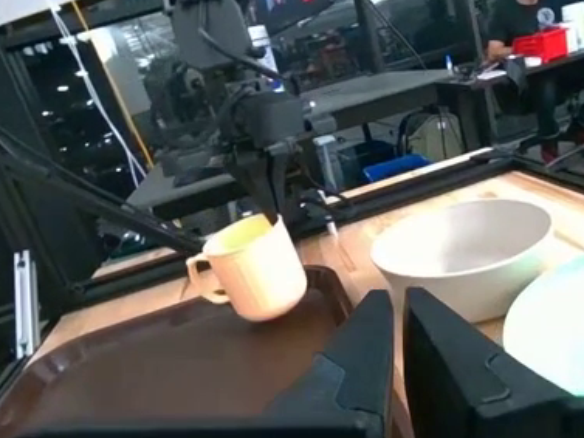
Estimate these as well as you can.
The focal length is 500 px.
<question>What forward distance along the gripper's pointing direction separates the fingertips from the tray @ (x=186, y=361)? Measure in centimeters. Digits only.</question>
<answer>32.8</answer>
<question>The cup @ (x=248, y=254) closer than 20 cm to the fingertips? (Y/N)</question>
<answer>N</answer>
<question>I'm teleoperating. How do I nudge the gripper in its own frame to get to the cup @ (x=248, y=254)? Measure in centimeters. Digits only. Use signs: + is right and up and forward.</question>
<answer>(-10.8, -14.7, 35.3)</answer>
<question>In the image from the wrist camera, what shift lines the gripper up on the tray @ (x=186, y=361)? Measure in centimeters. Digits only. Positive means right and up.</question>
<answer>(-17.3, -25.4)</answer>
